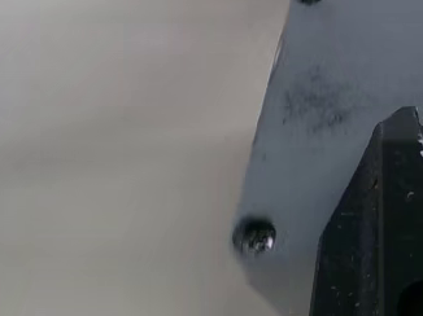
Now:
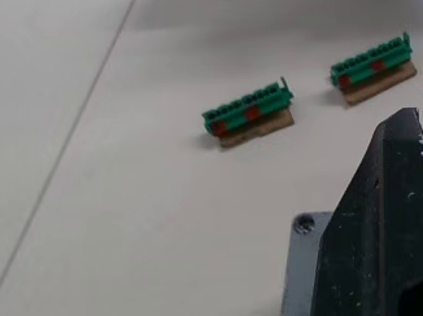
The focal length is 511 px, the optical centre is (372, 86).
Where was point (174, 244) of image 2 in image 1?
[132, 53]
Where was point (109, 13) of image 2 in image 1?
out of view
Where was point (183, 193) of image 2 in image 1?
[151, 2]
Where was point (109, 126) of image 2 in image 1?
out of view
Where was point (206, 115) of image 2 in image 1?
out of view
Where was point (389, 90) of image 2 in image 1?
out of view
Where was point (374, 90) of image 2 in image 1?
out of view
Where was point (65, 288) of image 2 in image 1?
out of view
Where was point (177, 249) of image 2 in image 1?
[135, 59]
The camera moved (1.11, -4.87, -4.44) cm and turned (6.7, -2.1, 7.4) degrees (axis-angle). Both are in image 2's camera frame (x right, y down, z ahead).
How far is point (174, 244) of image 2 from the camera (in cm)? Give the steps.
Match in image 1: (132, 53)
Lens distortion: small
Corrected for the turn = (132, 53) rotated by (-6.7, 2.1, -7.4) degrees = (155, 142)
Shift in y = 142 - 244 = -102 px
Pixels from centre = 142 - 86 = 56 px
Depth = (focal length * move down - pixels from centre * move ahead) / shift = (511 * (-4.87) - 56 * (-4.44)) / (-102) = (-2488.57 - (-248.64)) / (-102) = -2239.93 / (-102) = 22.0 cm
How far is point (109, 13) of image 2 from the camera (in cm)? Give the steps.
Match in image 1: out of view, so can't triangulate
Estimated depth ~ 34.8 cm
